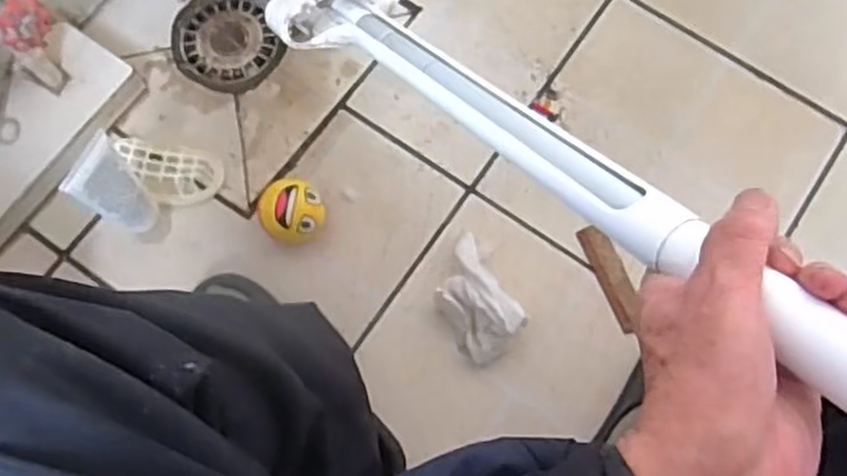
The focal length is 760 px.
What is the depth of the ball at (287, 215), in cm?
77.5
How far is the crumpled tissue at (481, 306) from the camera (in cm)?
76.2
